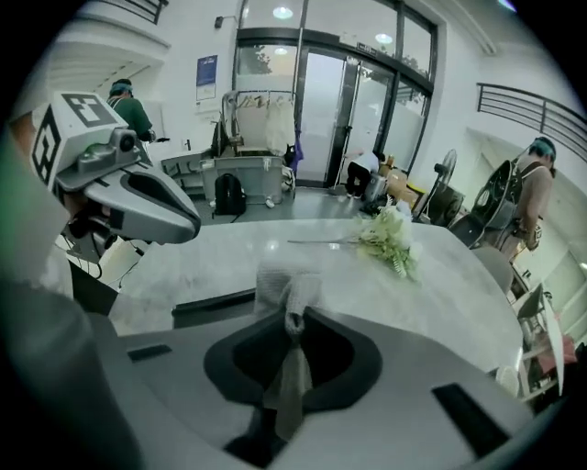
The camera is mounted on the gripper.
distance camera the cloth at [286, 286]
Tell me briefly.
Answer:
Depth: 11 cm.
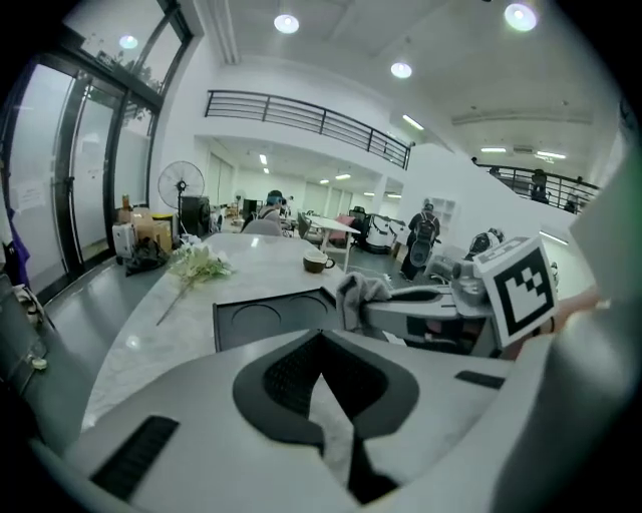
distance camera the box at [263, 319]
Tell me briefly.
Answer:
Depth: 25 cm.
